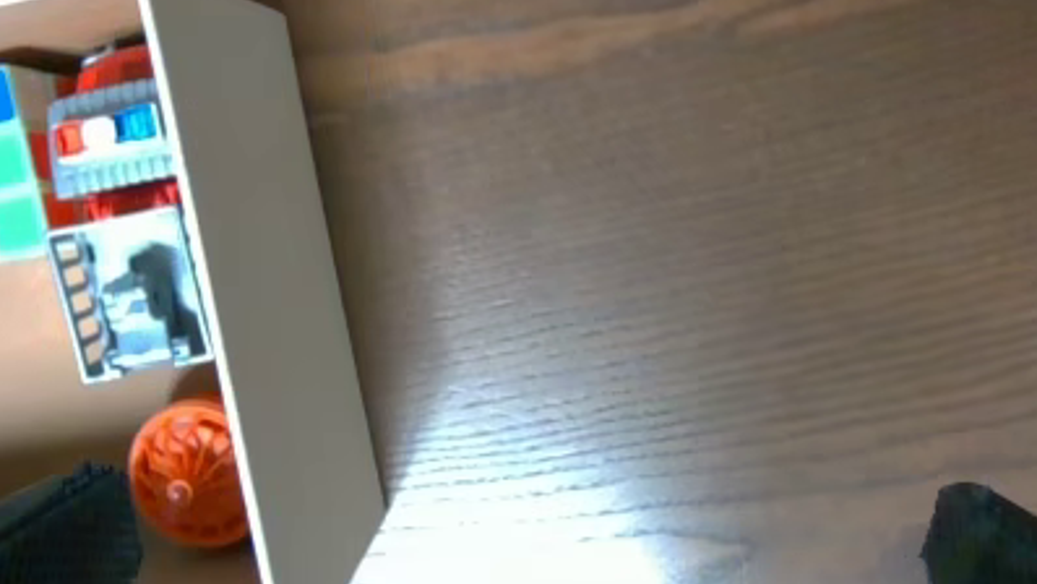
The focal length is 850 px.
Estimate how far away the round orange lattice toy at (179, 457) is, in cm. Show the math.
True size ≈ 4.7 cm
Edges: (170, 406), (197, 545)
Size in the image = √((197 - 170)² + (545 - 406)²) = 142 px
Depth = focal length · true size / size in the image = 850 · 4.7 / 142 = 28.1 cm
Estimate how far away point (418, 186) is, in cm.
30.0
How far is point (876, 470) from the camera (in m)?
0.296
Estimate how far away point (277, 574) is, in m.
0.208
